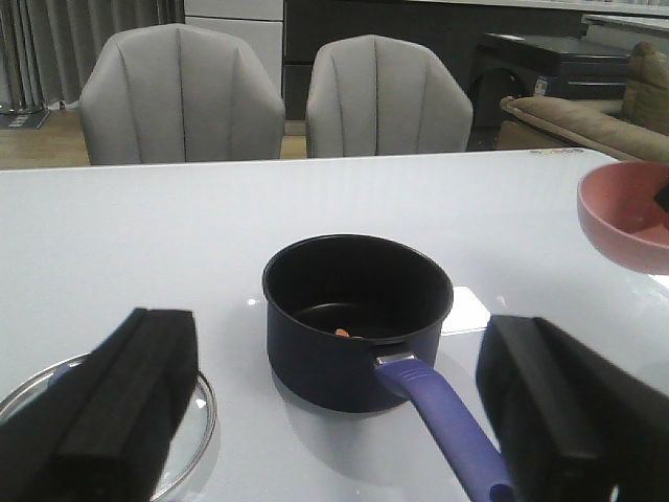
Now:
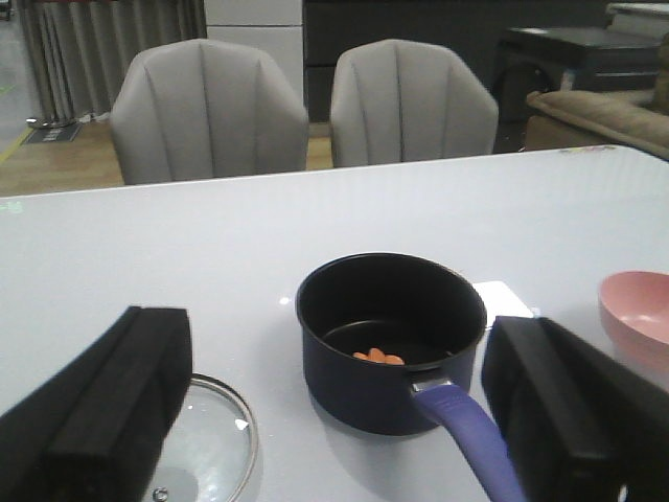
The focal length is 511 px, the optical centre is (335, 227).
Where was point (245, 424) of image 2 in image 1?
[204, 402]
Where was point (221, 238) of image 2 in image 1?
[189, 220]
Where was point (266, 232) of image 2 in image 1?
[236, 216]
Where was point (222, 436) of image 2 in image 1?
hidden
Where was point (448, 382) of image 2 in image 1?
[413, 356]
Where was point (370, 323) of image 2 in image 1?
[338, 306]
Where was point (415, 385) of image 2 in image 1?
[379, 358]
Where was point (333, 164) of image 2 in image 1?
[308, 157]
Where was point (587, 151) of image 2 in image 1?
[558, 152]
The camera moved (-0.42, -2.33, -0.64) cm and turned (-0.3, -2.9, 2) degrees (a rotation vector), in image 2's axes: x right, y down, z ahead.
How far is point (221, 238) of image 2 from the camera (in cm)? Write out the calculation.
In image 1: (189, 220)
Lens distortion: small
Corrected for the turn = (189, 220) rotated by (0.3, 2.9, -2) degrees = (216, 222)
Parallax in y = 222 - 238 = -16 px
Pixels from centre = 222 - 227 = -5 px
Depth = (focal length × move down - pixels from centre × move ahead) / parallax = (511 × (-2.33) - (-5) × (-0.64)) / (-16) = (-1190.63 - 3.2) / (-16) = -1193.83 / (-16) = 74.6 cm
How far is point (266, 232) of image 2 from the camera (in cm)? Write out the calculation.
In image 1: (236, 216)
Lens distortion: small
Corrected for the turn = (236, 216) rotated by (0.3, 2.9, -2) degrees = (262, 216)
Parallax in y = 216 - 232 = -16 px
Pixels from centre = 216 - 227 = -11 px
Depth = (focal length × move down - pixels from centre × move ahead) / parallax = (511 × (-2.33) - (-11) × (-0.64)) / (-16) = (-1190.63 - 7.04) / (-16) = -1197.67 / (-16) = 74.9 cm
